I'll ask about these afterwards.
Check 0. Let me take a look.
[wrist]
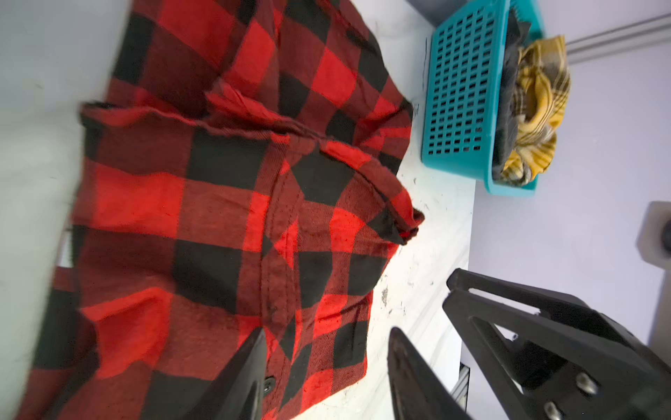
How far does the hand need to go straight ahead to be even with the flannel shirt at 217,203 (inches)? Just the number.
2.8

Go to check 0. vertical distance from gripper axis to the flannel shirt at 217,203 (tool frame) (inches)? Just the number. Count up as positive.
1.0

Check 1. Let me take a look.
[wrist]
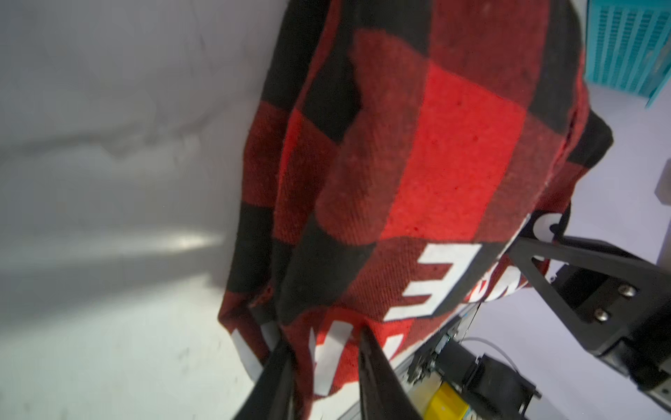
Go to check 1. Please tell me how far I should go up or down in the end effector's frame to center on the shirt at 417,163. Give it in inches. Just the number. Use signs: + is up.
2.7

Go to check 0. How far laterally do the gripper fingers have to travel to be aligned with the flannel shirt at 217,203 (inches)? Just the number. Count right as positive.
-2.7

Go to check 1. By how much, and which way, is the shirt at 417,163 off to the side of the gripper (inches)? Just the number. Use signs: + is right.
0.9

